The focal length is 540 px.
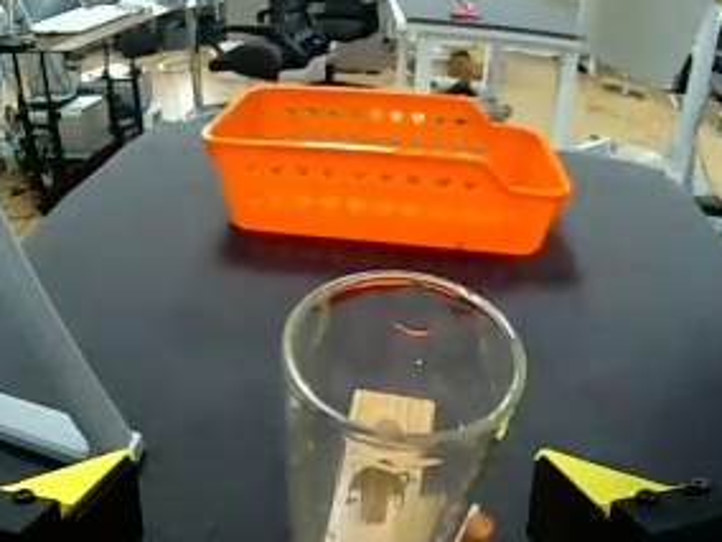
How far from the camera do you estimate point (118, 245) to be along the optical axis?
42.6 centimetres

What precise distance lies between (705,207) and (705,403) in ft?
7.072

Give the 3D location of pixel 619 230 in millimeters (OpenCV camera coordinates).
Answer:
(254, -39, 487)

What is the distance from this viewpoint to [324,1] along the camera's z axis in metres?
2.944

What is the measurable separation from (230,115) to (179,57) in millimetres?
4188

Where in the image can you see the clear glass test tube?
(400,393)

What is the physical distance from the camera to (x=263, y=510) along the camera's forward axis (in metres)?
0.243

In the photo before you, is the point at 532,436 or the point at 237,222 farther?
the point at 237,222

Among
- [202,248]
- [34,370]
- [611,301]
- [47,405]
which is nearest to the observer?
[47,405]

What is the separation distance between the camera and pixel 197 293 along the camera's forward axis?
0.379 m

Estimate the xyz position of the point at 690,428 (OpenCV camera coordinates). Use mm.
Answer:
(210, 100, 286)

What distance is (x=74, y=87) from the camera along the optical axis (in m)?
2.478

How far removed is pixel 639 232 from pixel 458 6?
1.729 meters

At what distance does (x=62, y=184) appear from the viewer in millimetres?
2066

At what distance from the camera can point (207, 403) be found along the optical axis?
297mm

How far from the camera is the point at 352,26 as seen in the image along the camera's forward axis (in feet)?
9.334

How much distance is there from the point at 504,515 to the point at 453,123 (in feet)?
1.228

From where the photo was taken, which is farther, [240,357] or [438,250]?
[438,250]
